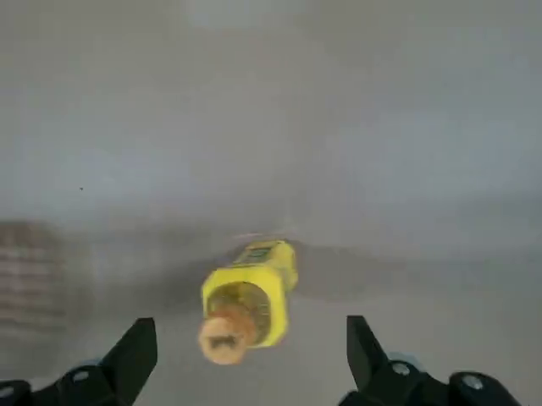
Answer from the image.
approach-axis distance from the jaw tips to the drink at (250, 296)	6.0 centimeters.
